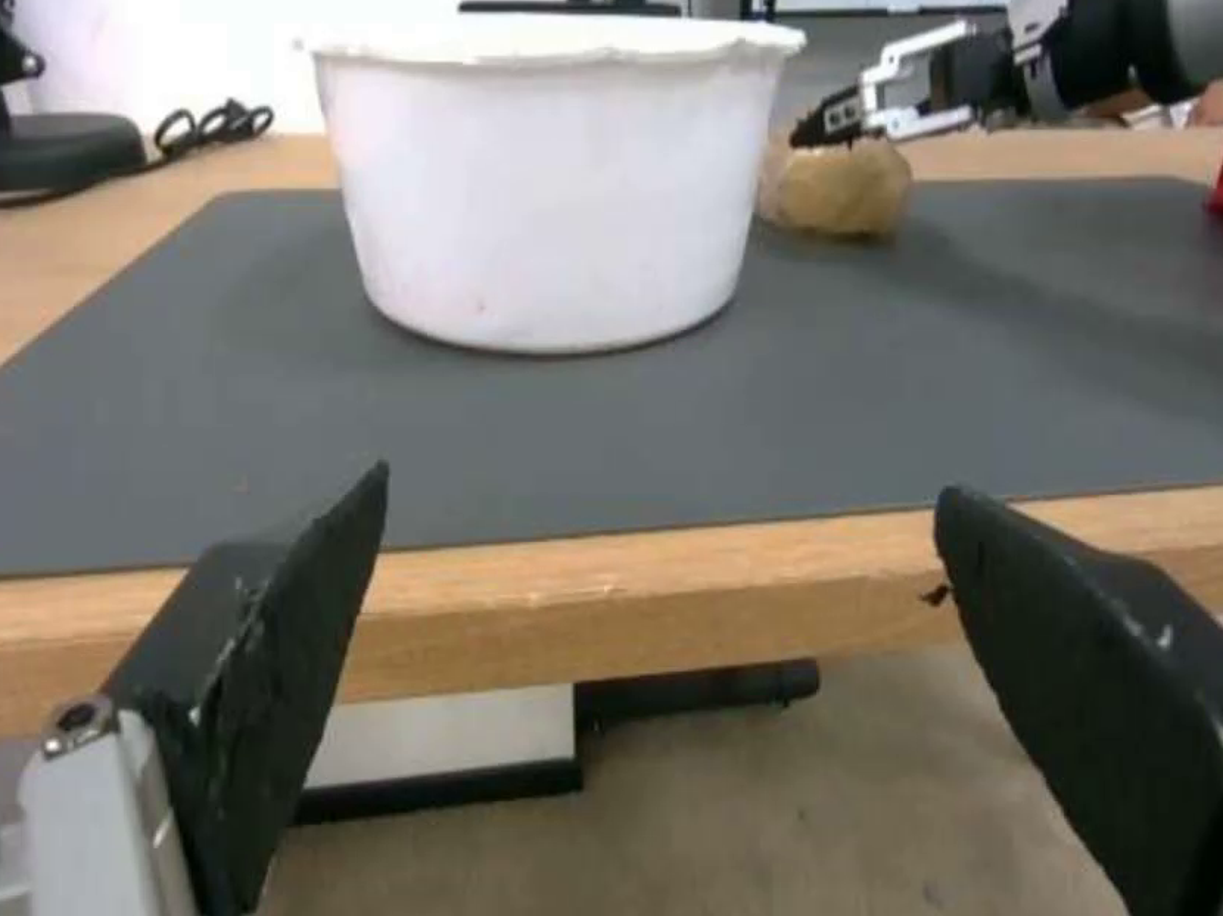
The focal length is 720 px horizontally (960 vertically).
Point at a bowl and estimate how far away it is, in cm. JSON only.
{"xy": [553, 181], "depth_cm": 27.2}
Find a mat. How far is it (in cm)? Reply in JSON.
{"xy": [780, 404], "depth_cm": 28.8}
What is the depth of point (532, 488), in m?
0.243
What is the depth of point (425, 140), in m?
0.268
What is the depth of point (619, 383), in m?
0.299
